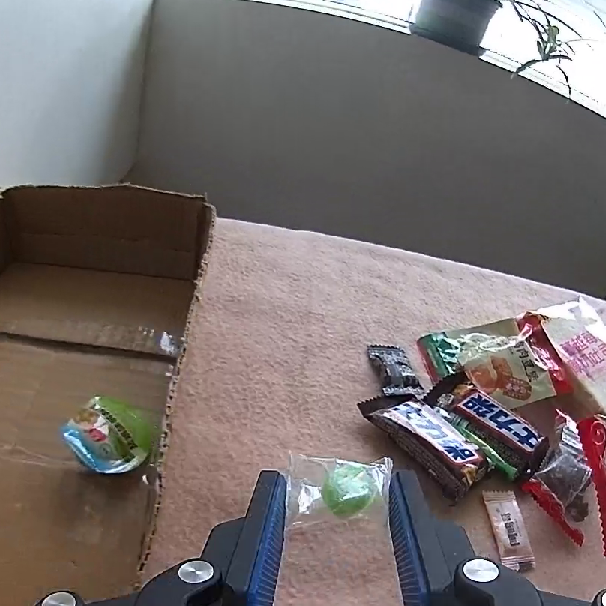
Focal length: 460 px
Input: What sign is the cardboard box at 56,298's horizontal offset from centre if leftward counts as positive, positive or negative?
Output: positive
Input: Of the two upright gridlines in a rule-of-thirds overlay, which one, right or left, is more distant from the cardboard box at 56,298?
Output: right
